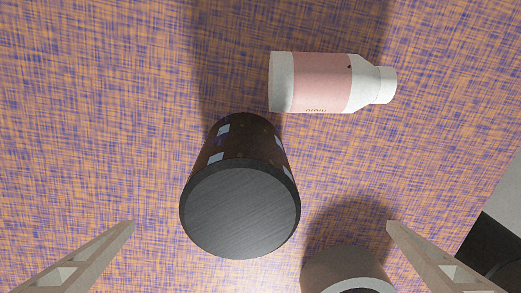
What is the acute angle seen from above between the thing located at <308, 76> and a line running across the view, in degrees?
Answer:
1 degree
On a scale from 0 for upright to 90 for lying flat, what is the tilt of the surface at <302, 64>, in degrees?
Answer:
48 degrees
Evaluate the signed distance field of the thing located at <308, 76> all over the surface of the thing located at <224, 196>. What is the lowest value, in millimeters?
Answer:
11 mm
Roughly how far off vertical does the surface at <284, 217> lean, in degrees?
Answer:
90 degrees
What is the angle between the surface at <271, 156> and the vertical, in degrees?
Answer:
0 degrees
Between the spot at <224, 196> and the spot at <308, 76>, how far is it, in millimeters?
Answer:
104 mm
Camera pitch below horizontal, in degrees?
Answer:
68 degrees
